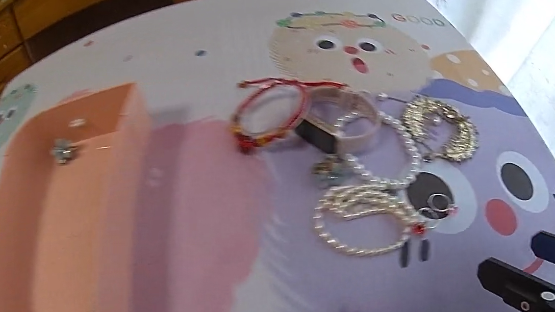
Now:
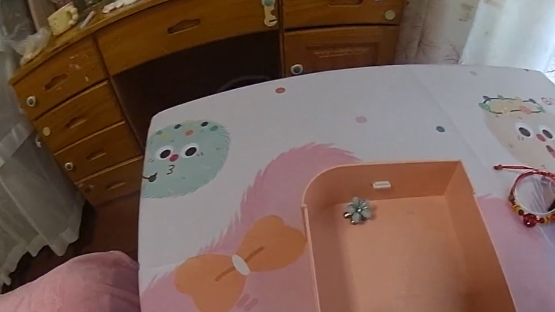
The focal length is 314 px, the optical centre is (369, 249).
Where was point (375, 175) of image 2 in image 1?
[72, 114]
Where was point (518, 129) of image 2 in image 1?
[317, 42]
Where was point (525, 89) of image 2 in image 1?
[371, 6]
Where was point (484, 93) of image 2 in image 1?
[297, 10]
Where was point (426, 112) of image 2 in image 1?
[199, 38]
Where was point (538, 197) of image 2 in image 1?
[290, 115]
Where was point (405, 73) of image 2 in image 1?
[211, 3]
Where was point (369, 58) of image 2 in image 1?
hidden
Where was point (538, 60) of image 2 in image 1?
out of view
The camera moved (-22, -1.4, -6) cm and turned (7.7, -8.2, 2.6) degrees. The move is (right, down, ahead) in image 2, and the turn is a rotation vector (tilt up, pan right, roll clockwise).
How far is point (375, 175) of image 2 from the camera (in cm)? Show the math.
Same point in image 1: (72, 114)
Lens distortion: too large to triangulate
Depth by eye ≈ 24.5 cm
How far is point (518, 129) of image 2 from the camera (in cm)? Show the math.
Same point in image 1: (317, 42)
Lens distortion: too large to triangulate
Depth by eye ≈ 36.3 cm
